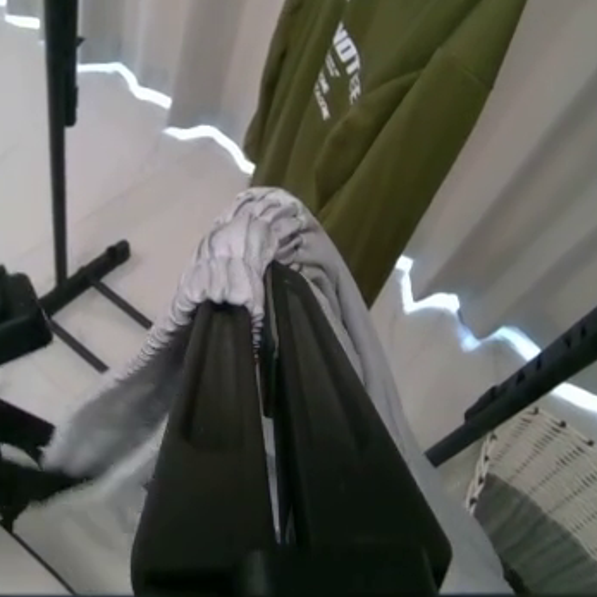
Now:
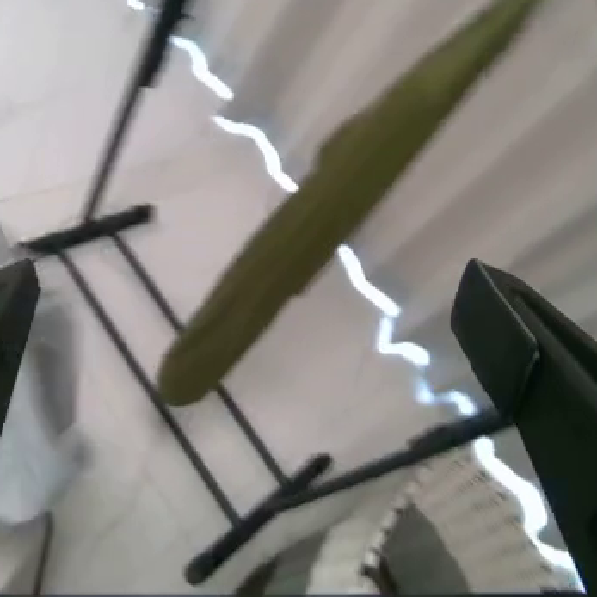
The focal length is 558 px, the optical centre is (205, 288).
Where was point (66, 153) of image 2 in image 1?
[23, 218]
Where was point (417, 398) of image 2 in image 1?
[464, 347]
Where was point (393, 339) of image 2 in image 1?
[416, 297]
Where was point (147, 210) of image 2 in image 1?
[121, 248]
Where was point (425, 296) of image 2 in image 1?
[433, 248]
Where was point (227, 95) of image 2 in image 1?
[168, 104]
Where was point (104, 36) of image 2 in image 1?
[28, 88]
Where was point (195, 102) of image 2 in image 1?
[141, 121]
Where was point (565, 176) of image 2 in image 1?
[540, 71]
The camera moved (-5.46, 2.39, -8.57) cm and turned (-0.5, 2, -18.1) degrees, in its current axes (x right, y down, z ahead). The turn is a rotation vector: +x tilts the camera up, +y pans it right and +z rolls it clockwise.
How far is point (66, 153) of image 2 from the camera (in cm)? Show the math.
Same point in image 1: (23, 218)
Lens distortion: small
With the camera's turn undone = (23, 218) rotated by (0.5, -2, 18.1) degrees = (33, 155)
Disparity in x = 33 - 66 = -33 px
Pixels from centre = 33 - 205 = -172 px
Depth = (focal length × move right - pixels from centre × move ahead) / disparity = (558 × (-5.46) - (-172) × (-8.57)) / (-33) = (-3046.68 - 1474.04) / (-33) = -4520.72 / (-33) = 137.0 cm
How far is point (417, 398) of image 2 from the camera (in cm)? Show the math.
Same point in image 1: (464, 347)
Lens distortion: small
With the camera's turn undone = (464, 347) rotated by (0.5, -2, 18.1) degrees = (411, 415)
Disparity in y = 415 - 398 = 17 px
Pixels from centre = 415 - 288 = 127 px
Depth = (focal length × move down - pixels from centre × move ahead) / disparity = (558 × 2.39 - 127 × (-8.57)) / 17 = (1333.62 - (-1088.39)) / 17 = 2422.01 / 17 = 142.5 cm
